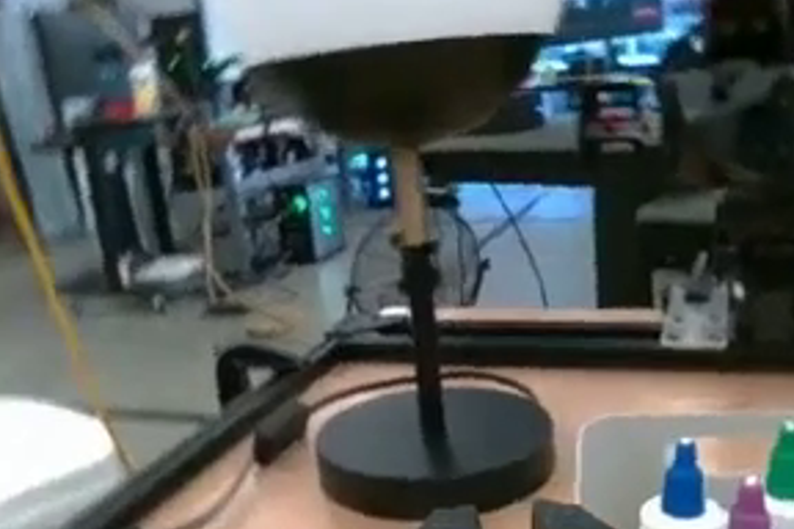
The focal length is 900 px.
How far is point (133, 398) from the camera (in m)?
3.071
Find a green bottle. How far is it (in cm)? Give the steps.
Position in the image: (789, 475)
Edge pixels: (787, 422), (787, 500)
Apparent size = 500 - 422 = 78 px
Actual size: about 2.6 cm
Distance from the camera = focal length * actual size / apparent size = 900 * 2.6 / 78 = 30.0 cm
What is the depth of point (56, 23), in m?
4.007
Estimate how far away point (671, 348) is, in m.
0.709
